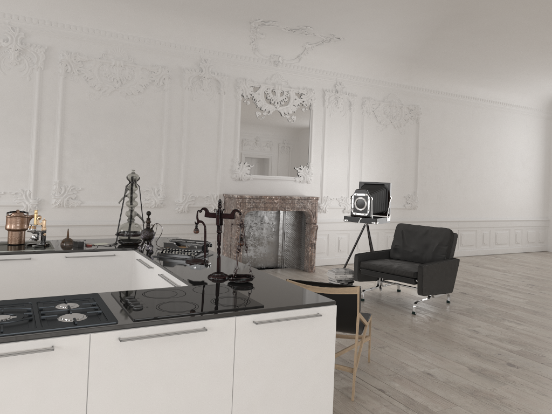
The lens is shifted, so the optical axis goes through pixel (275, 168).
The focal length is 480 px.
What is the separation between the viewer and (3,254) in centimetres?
351

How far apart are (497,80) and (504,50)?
2370 mm

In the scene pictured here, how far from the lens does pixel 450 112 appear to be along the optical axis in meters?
10.1

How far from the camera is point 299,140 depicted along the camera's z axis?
8.23 meters

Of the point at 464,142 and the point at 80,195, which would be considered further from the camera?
the point at 464,142

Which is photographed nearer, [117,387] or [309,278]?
[117,387]

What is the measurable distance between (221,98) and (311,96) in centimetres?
170

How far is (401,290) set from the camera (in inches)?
267

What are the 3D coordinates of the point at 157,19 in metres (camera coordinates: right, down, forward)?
(-1.70, -2.15, 6.83)

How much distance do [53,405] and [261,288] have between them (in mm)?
1183

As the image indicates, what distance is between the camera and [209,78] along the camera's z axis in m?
7.36

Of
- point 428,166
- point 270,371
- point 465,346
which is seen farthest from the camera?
point 428,166

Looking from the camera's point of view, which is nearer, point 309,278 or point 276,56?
point 309,278

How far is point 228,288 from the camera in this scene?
8.68 ft

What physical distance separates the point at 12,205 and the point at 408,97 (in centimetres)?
717

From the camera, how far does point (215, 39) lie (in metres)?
7.37

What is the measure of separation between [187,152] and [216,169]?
548 millimetres

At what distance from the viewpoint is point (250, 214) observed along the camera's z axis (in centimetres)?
790

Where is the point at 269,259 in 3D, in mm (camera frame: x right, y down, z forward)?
(-114, 1535, 8065)

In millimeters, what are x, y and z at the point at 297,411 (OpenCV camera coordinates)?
(108, 1200, 2362)

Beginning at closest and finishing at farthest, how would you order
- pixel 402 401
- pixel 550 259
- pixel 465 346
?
pixel 402 401 → pixel 465 346 → pixel 550 259

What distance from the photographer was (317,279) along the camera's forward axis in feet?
23.9

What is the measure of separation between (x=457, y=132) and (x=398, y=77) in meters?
2.02
